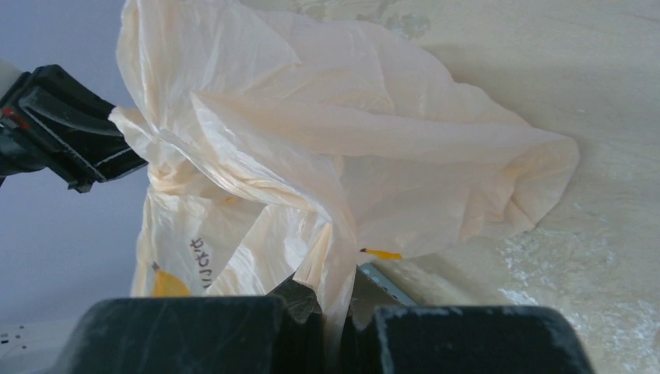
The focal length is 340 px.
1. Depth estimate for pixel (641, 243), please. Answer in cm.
23.9 cm
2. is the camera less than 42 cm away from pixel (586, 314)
Yes
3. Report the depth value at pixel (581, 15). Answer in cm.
25.6 cm
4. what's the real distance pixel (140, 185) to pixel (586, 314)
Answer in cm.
88.3 cm
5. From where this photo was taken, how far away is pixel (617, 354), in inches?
9.9 in
